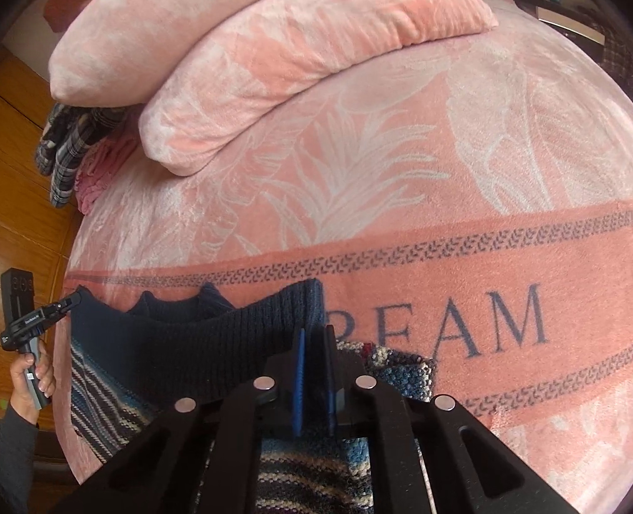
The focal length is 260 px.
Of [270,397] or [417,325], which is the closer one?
[270,397]

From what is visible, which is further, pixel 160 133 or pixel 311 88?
pixel 311 88

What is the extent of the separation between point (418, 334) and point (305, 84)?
1.047 ft

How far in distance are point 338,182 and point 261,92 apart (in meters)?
0.167

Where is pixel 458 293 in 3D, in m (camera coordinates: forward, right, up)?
(0.149, 0.093, -0.023)

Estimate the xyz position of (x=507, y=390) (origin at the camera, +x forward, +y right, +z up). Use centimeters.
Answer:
(11.2, 12.2, -8.3)

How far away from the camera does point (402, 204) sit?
190mm

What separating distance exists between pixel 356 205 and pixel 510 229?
12.5 centimetres

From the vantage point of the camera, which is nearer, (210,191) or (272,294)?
(272,294)

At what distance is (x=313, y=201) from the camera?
225mm

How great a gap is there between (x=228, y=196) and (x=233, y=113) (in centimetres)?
11.2

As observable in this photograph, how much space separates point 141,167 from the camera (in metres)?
0.474

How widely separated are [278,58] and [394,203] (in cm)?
22.6

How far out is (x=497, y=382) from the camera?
117 millimetres

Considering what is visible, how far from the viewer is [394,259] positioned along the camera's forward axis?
17.6 cm

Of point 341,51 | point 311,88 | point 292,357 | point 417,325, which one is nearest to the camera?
point 292,357

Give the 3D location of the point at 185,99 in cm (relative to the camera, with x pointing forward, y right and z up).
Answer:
(24.4, -16.1, 19.7)

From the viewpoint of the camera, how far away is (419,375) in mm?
121

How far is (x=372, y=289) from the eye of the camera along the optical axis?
0.175 meters

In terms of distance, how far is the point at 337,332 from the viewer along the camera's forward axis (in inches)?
6.83

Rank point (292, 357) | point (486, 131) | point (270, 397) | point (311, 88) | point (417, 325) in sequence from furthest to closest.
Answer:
point (311, 88) > point (486, 131) > point (417, 325) > point (292, 357) > point (270, 397)

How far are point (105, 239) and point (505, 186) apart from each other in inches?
26.52

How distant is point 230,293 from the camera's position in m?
0.226
